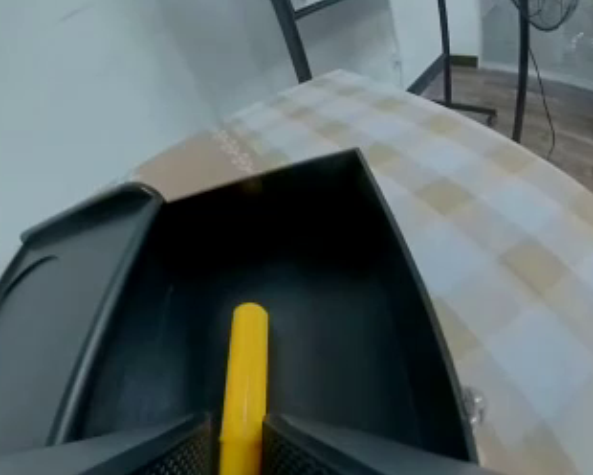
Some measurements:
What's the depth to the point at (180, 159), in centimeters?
34.9 cm
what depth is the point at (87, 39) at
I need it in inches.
19.7 in
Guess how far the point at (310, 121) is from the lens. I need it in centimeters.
31.3 cm
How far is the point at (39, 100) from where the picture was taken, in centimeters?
46.2 cm
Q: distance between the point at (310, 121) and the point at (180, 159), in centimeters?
16.8 cm
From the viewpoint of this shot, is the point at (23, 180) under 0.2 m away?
No
